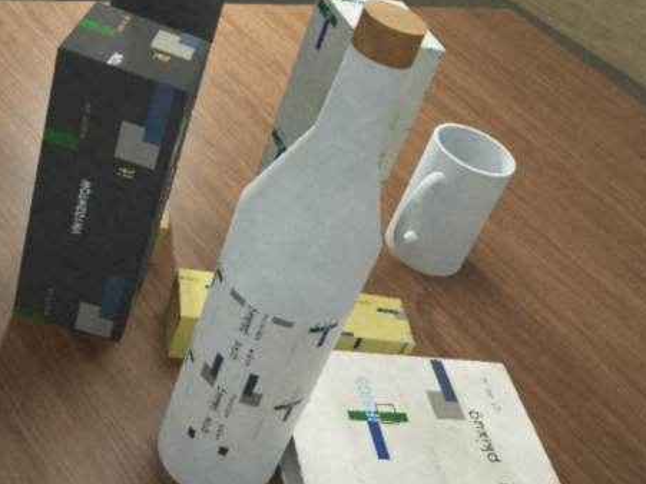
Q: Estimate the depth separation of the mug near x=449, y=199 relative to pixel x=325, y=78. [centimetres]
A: 11.1
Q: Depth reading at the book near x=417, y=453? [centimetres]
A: 55.1
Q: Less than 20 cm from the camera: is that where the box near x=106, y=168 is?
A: No.
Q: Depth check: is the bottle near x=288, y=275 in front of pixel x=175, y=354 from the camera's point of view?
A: Yes.
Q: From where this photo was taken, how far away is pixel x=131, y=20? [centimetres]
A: 51.4
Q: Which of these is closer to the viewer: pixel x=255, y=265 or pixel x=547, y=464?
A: pixel x=255, y=265
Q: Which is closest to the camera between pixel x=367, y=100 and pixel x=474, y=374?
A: pixel x=367, y=100
